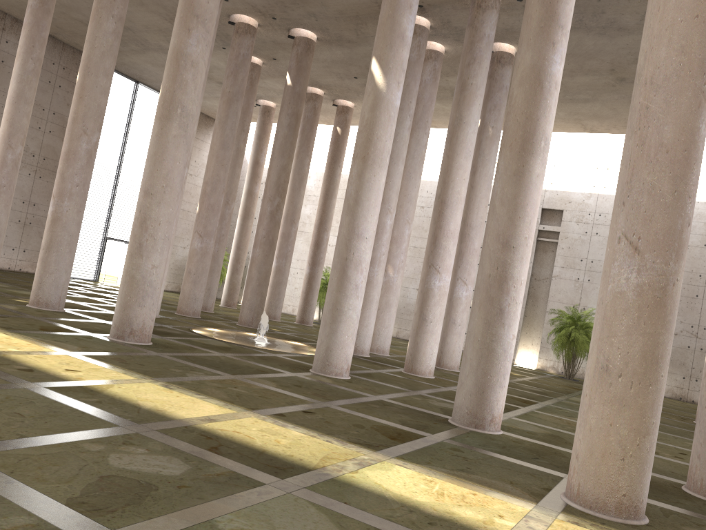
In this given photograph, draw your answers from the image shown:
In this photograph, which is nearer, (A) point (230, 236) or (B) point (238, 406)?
(B) point (238, 406)

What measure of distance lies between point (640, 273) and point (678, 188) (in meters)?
0.97

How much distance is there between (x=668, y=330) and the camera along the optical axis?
632 cm

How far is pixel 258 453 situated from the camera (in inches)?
242

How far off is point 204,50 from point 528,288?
2023cm

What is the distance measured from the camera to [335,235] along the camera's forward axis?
110ft

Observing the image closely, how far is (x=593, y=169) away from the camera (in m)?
27.6

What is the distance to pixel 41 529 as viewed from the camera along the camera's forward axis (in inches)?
145

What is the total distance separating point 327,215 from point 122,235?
38.0 feet

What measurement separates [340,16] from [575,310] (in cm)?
1618

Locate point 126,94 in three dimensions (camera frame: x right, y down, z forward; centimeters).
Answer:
(-1154, -870, 3116)

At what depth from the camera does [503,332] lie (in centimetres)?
972

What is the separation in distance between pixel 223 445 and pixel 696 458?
6214 mm

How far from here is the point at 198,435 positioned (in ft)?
21.0

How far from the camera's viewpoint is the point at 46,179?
91.0ft

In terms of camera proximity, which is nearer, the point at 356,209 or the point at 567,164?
the point at 356,209

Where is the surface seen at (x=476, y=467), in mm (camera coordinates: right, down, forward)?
(1464, 2408, 7274)

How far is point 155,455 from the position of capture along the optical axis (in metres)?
5.49

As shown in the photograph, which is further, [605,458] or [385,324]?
[385,324]

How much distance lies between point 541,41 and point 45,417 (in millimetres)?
8906

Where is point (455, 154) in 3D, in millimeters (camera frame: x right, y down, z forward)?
(2698, -2898, 16115)

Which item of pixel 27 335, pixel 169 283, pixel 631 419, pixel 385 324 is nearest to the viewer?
pixel 631 419

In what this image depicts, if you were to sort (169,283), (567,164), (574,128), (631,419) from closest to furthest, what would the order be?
(631,419) → (574,128) → (567,164) → (169,283)
